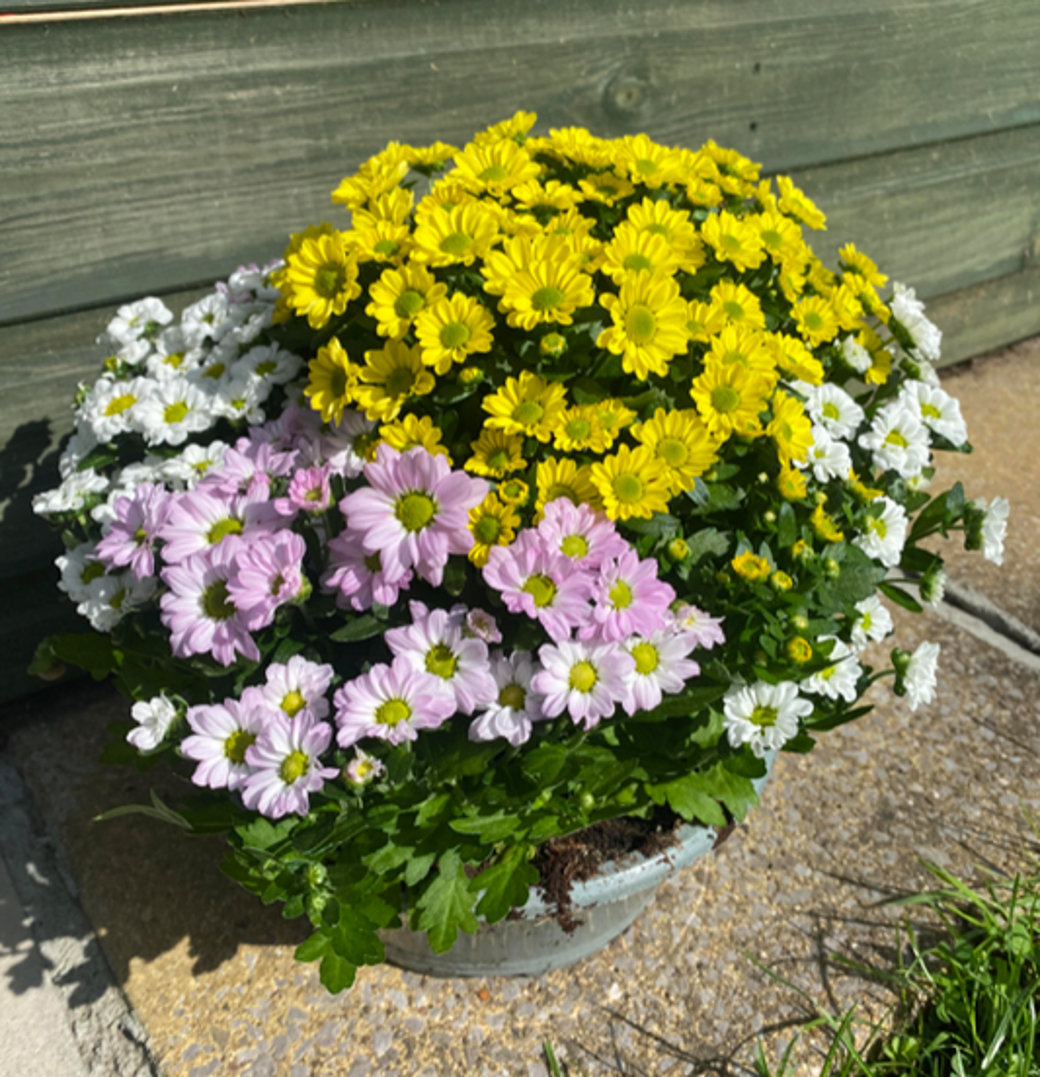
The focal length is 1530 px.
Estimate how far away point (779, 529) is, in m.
0.640
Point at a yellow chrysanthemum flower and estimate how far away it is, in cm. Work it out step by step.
Pixel: (646, 324)
Opposite edges: (642, 379), (648, 274)
Size in the image = sqrt((648 - 642)^2 + (379 - 274)^2) = 105 px
True size ≈ 4.2 cm
Distance from the camera = focal length * true size / size in the image = 1530 * 4.2 / 105 = 61.2 cm
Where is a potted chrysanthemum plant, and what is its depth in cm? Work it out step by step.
Pixel: (504, 519)
Opposite edges: (43, 668), (925, 324)
Size in the image = sqrt((925 - 43)^2 + (668 - 324)^2) = 947 px
True size ≈ 38.9 cm
Distance from the camera = focal length * true size / size in the image = 1530 * 38.9 / 947 = 62.8 cm
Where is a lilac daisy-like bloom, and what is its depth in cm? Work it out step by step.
Pixel: (414, 512)
Opposite edges: (365, 477), (471, 547)
Size in the image = sqrt((471 - 365)^2 + (547 - 477)^2) = 127 px
True size ≈ 4.8 cm
Distance from the camera = focal length * true size / size in the image = 1530 * 4.8 / 127 = 57.8 cm
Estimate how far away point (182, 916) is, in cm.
76.4
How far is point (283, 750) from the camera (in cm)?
58.4
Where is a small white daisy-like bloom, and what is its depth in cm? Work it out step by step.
Pixel: (510, 701)
Opposite edges: (500, 736), (523, 652)
Size in the image = sqrt((523 - 500)^2 + (736 - 652)^2) = 87 px
True size ≈ 3.5 cm
Distance from the camera = focal length * true size / size in the image = 1530 * 3.5 / 87 = 61.6 cm
